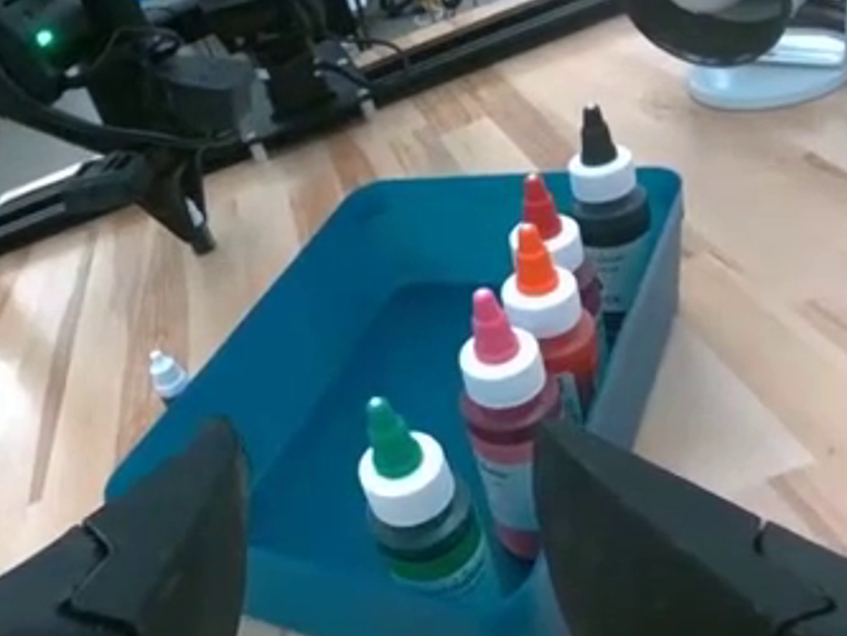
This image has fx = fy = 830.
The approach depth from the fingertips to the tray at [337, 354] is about 33.5 centimeters.
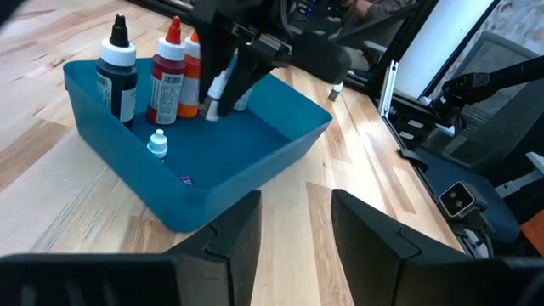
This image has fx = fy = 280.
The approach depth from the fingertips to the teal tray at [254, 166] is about 13.0 centimeters.
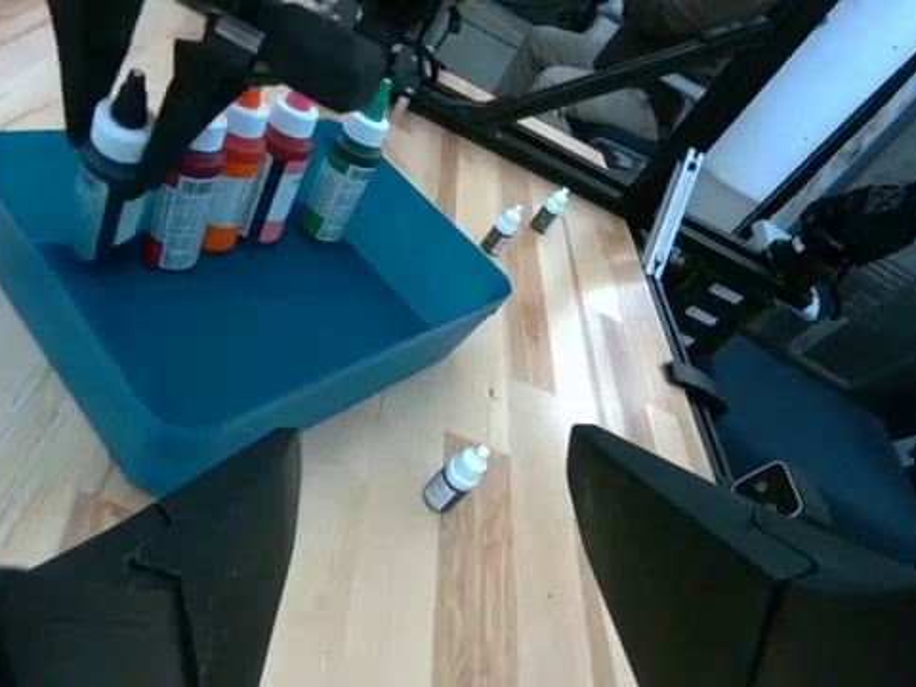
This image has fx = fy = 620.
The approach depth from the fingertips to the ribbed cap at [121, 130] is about 19.3 centimeters.
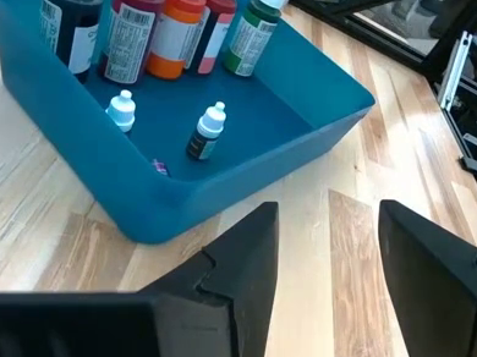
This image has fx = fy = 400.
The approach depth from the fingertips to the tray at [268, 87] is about 34.3 centimeters.
